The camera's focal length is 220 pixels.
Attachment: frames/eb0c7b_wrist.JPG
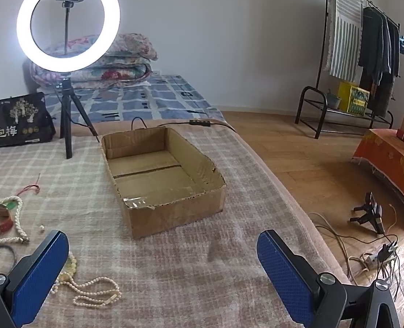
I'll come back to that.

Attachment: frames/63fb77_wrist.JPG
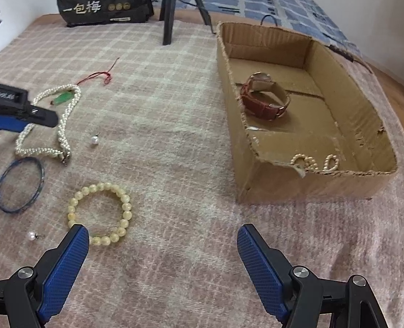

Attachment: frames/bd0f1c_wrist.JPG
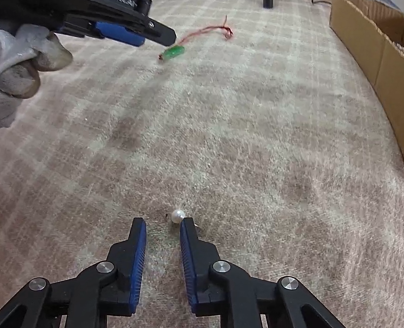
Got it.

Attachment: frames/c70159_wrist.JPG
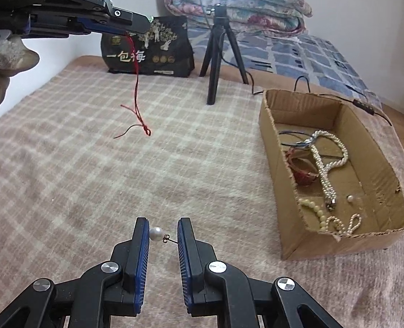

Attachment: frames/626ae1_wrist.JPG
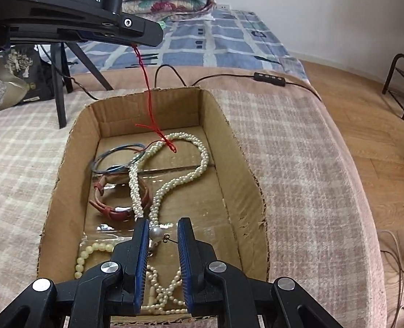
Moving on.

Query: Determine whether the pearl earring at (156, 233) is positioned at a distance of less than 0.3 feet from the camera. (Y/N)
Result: N
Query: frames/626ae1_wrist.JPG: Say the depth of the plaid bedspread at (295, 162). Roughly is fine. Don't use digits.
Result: one foot
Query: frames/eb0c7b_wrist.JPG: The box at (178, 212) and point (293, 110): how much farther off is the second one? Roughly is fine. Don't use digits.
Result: six feet
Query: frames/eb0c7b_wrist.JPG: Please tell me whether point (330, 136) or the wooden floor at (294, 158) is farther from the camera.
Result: point (330, 136)
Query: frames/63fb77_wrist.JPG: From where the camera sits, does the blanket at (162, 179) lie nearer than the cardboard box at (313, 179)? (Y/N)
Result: N
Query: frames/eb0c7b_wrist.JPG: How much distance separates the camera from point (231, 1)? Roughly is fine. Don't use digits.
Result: five feet
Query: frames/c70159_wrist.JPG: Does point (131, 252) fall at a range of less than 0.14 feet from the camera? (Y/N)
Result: N
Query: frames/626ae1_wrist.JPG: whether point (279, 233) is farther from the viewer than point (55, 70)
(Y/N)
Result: N
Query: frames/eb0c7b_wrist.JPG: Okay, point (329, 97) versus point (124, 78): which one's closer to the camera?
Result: point (124, 78)
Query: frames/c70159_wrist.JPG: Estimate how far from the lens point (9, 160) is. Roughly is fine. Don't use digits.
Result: one foot
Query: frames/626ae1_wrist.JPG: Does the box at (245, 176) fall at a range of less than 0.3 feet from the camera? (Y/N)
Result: N
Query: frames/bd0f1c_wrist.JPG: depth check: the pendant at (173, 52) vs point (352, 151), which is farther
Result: the pendant at (173, 52)
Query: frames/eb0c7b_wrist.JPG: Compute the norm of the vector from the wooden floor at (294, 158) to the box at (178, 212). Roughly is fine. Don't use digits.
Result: four feet
